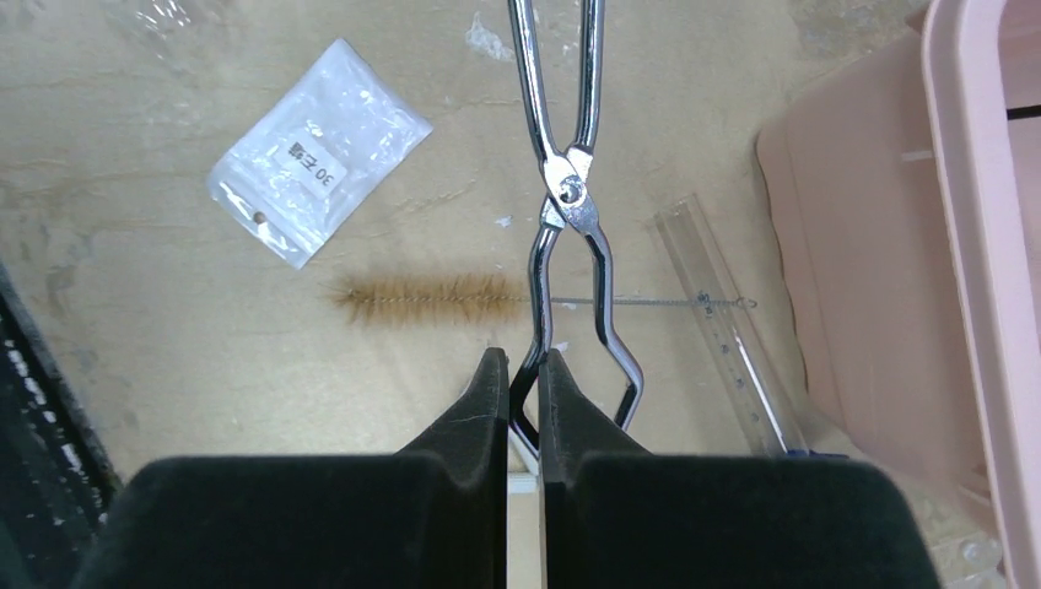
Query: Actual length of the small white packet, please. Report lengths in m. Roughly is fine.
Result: 0.10 m
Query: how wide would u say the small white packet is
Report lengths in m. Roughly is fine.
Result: 0.06 m
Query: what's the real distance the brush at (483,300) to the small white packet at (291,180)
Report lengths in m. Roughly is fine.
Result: 0.11 m
